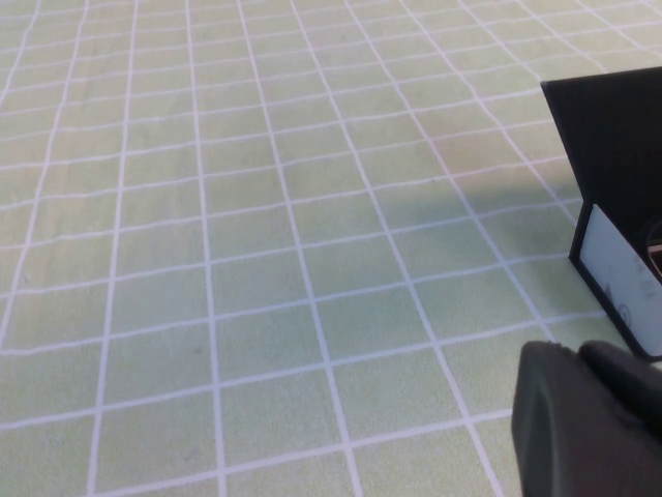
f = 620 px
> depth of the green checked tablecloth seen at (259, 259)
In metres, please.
Around 0.319 metres.
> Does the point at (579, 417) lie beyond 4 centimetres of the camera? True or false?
true
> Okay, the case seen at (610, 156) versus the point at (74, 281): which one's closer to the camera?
I'd say the case seen at (610, 156).
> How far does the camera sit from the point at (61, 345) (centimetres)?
Its depth is about 28.4 centimetres.
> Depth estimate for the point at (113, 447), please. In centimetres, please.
24.4 centimetres.
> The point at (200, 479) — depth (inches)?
Its depth is about 9.1 inches.
